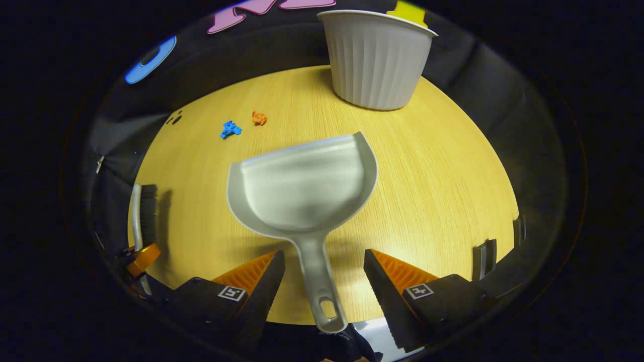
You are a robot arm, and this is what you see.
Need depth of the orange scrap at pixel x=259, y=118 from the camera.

0.266 m

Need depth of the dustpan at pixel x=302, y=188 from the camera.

0.210 m

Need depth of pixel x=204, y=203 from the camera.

0.215 m

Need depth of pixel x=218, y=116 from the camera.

0.316 m

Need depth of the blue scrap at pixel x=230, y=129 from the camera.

0.262 m

